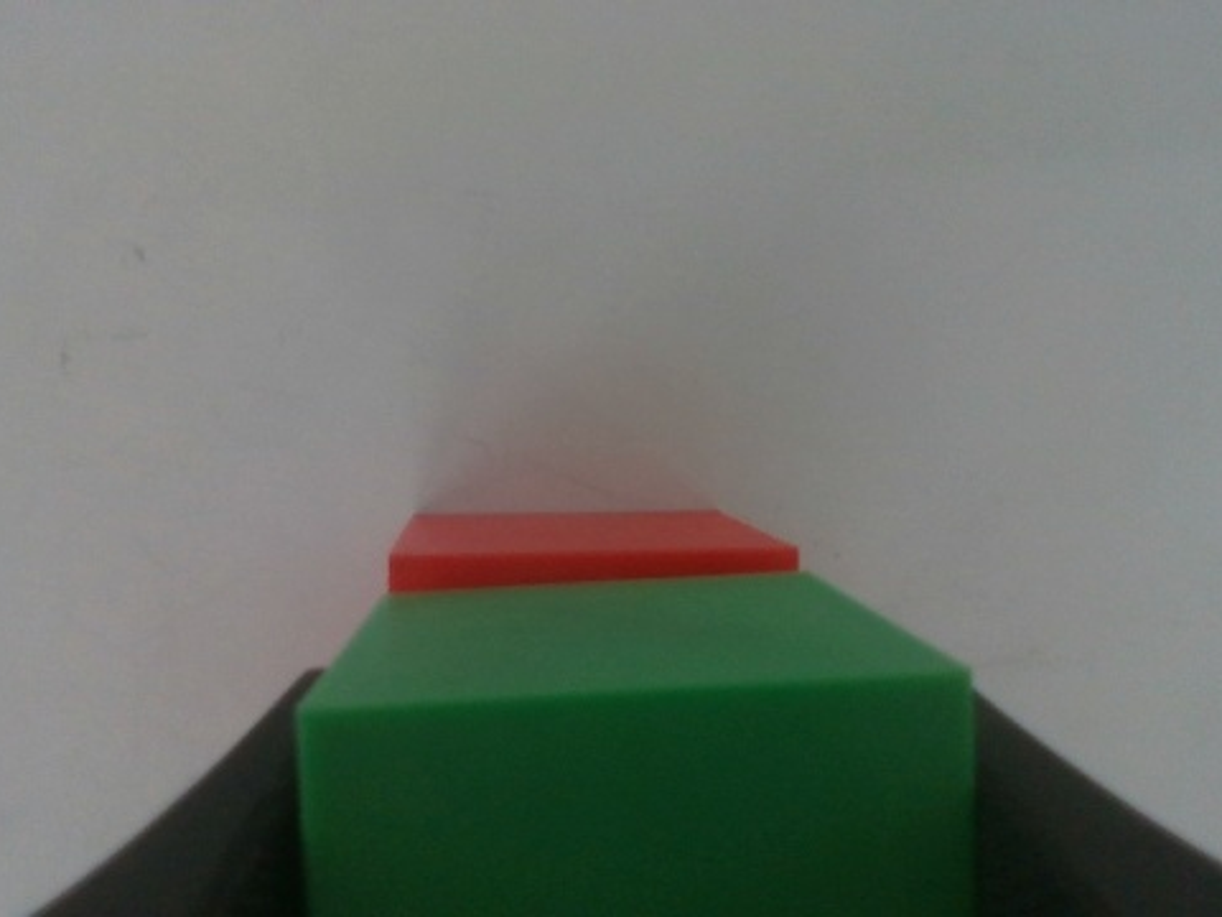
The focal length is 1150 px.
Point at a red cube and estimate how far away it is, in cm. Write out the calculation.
Position in the image: (591, 546)
Edge pixels: (391, 555), (765, 534)
Apparent span = √((765 − 391)² + (555 − 534)²) = 375 px
Physical span ≈ 5.6 cm
Depth = focal length × physical span ÷ apparent span = 1150 × 5.6 ÷ 375 = 17.2 cm
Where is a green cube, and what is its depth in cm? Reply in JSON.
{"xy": [635, 742], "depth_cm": 9.0}
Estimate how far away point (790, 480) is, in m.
0.190
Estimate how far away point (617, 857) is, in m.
0.090
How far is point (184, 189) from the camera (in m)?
0.180
